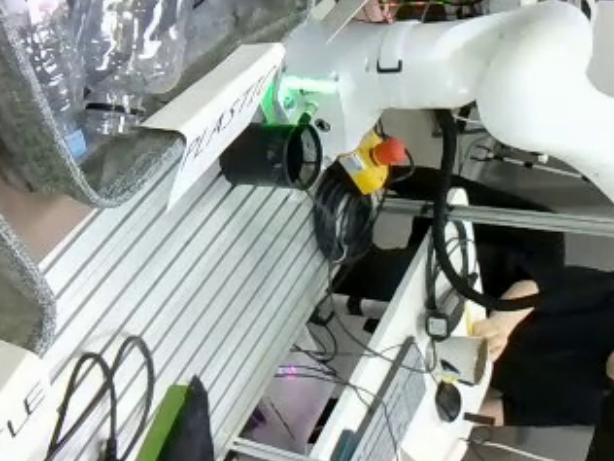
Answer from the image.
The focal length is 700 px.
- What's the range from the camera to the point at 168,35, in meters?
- Estimated at 0.565 meters.
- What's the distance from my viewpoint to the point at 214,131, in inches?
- Approximately 22.1 inches.
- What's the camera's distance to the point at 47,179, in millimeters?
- It's 468 millimeters away.
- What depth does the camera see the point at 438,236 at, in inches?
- Roughly 54.5 inches.
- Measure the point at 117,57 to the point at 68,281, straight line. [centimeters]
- Roughly 20.4 centimeters.
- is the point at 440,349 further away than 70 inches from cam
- No
